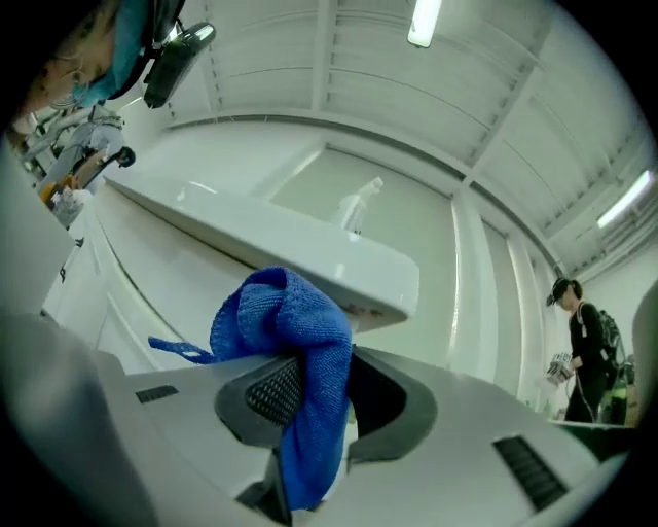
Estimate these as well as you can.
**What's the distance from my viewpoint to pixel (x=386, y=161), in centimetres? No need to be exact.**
About 155cm.

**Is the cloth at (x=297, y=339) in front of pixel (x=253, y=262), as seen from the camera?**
Yes.

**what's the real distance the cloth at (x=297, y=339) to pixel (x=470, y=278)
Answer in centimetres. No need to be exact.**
About 139cm.

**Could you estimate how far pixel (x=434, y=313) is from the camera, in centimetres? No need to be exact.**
About 91cm.

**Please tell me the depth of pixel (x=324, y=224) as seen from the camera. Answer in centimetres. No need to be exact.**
About 13cm.

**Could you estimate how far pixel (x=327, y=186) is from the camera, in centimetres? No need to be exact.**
About 116cm.

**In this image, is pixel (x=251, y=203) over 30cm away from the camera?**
No.

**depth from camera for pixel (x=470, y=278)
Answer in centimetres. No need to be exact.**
About 95cm.

